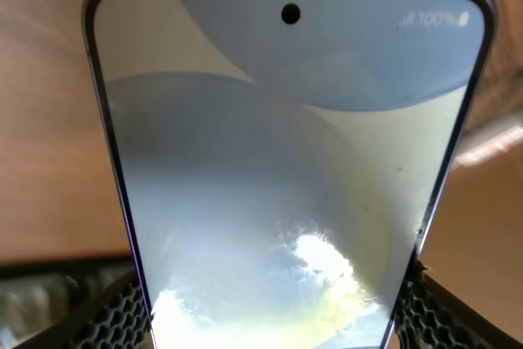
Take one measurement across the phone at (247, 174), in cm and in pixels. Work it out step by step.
Real size ~ 7.5 cm
Endpoints: (115, 174), (446, 174)
Size in pixels = 446 - 115 = 331 px
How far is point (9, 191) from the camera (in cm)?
19.6
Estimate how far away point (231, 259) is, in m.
0.081
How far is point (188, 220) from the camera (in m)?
0.077
